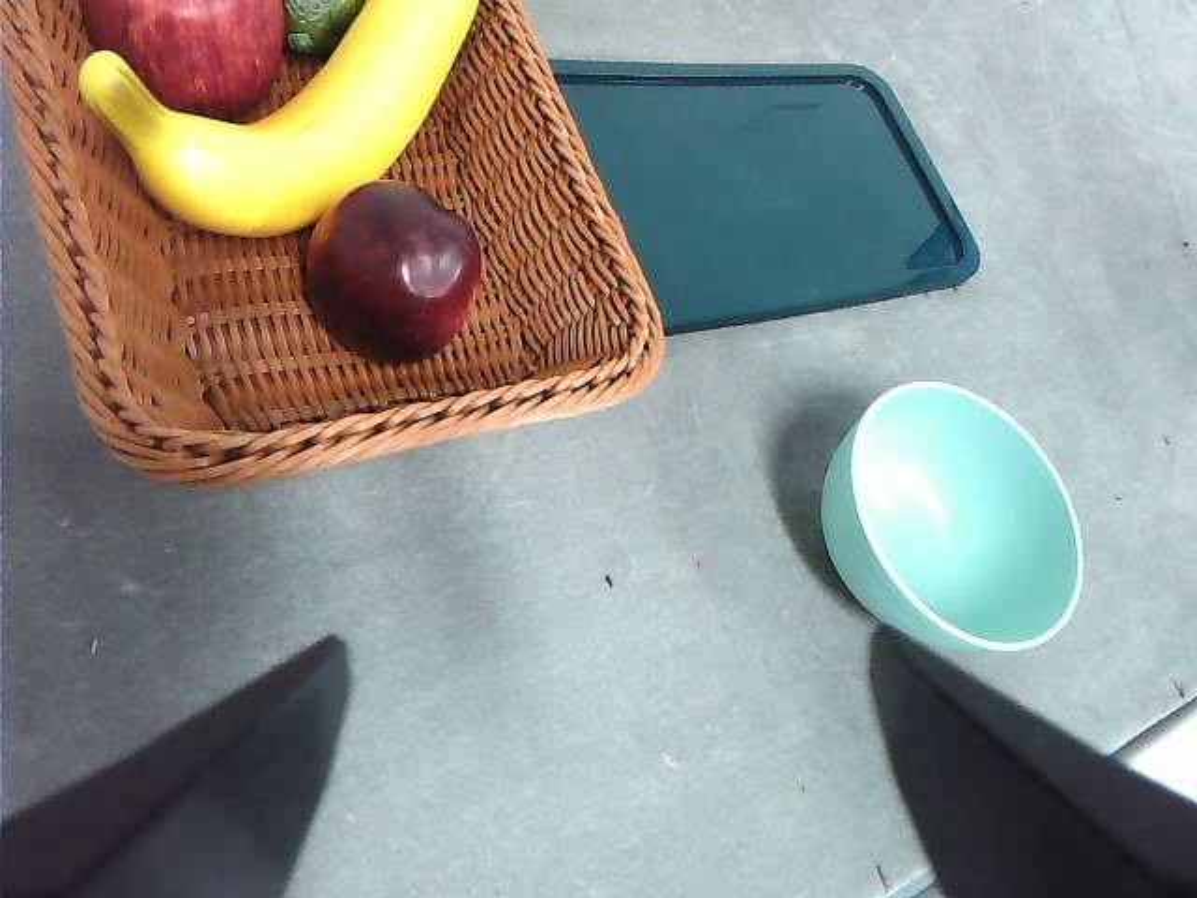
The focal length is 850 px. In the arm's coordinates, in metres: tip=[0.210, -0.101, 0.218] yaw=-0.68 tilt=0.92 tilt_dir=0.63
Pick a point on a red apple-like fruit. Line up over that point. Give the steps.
Red apple-like fruit: pixel (393, 257)
Spot straight below the gripper: (422, 818)
Gap right in the image: about -0.040 m
Gap up in the image: about 0.167 m
Image right, in the arm's axes = (cos(yaw), sin(yaw)) = (cos(-0.68), sin(-0.68)) = (0.778, -0.629)
Image up, in the arm's axes = (-sin(yaw), cos(yaw)) = (0.629, 0.778)
Move = gap right * image right + gap up * image up = -0.040 * (0.778, -0.629) + 0.167 * (0.629, 0.778) = (0.074, 0.155) m
Goal = tip + move = (0.210, -0.101) + (0.074, 0.155) = (0.284, 0.054) m
Distance to move = sqrt(0.074^2 + 0.155^2) = 0.172 m
Lined up already (within 0.02 m)? 0.172 >= 0.02, so no
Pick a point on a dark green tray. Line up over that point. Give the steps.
Dark green tray: pixel (778, 191)
Spot straight below the gripper: (422, 818)
Gap right in the image: about 0.160 m
Gap up in the image: about 0.330 m
Image right, in the arm's axes = (cos(yaw), sin(yaw)) = (cos(-0.68), sin(-0.68)) = (0.778, -0.629)
Image up, in the arm's axes = (-sin(yaw), cos(yaw)) = (0.629, 0.778)
Move = gap right * image right + gap up * image up = 0.160 * (0.778, -0.629) + 0.330 * (0.629, 0.778) = (0.332, 0.156) m
Goal = tip + move = (0.210, -0.101) + (0.332, 0.156) = (0.542, 0.055) m
Distance to move = sqrt(0.332^2 + 0.156^2) = 0.367 m
Lined up already (within 0.02 m)? 0.367 >= 0.02, so no
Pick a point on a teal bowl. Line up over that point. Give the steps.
Teal bowl: pixel (949, 519)
Spot straight below the gripper: (422, 818)
Gap right in the image: about 0.248 m
Gap up in the image: about 0.149 m
Image right, in the arm's axes = (cos(yaw), sin(yaw)) = (cos(-0.68), sin(-0.68)) = (0.778, -0.629)
Image up, in the arm's axes = (-sin(yaw), cos(yaw)) = (0.629, 0.778)
Move = gap right * image right + gap up * image up = 0.248 * (0.778, -0.629) + 0.149 * (0.629, 0.778) = (0.287, -0.040) m
Goal = tip + move = (0.210, -0.101) + (0.287, -0.040) = (0.497, -0.141) m
Distance to move = sqrt(0.287^2 + (-0.040)^2) = 0.290 m
Lined up already (within 0.02 m)? 0.290 >= 0.02, so no
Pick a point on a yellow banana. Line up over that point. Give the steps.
Yellow banana: pixel (259, 178)
Spot straight below the gripper: (422, 818)
Gap right in the image: about -0.089 m
Gap up in the image: about 0.196 m
Image right, in the arm's axes = (cos(yaw), sin(yaw)) = (cos(-0.68), sin(-0.68)) = (0.778, -0.629)
Image up, in the arm's axes = (-sin(yaw), cos(yaw)) = (0.629, 0.778)
Move = gap right * image right + gap up * image up = -0.089 * (0.778, -0.629) + 0.196 * (0.629, 0.778) = (0.054, 0.208) m
Goal = tip + move = (0.210, -0.101) + (0.054, 0.208) = (0.264, 0.107) m
Distance to move = sqrt(0.054^2 + 0.208^2) = 0.215 m
Lined up already (within 0.02 m)? 0.215 >= 0.02, so no
